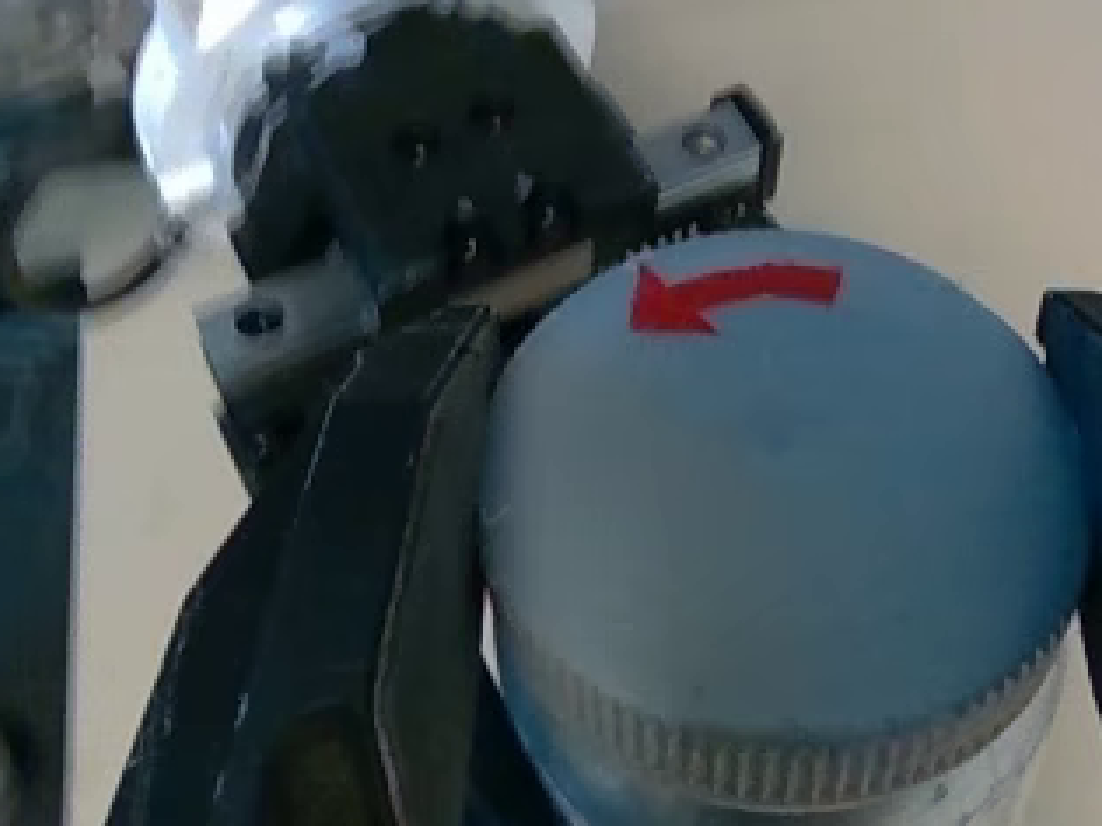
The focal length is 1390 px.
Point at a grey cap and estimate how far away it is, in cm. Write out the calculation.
Position in the image: (788, 512)
Endpoints: (484, 519), (1082, 519)
Apparent size = 1082 - 484 = 598 px
Real size ≈ 4.7 cm
Depth = focal length × real size / apparent size = 1390 × 4.7 / 598 = 10.9 cm
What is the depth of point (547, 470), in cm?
11.2
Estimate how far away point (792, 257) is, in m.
0.128
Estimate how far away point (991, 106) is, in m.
0.428
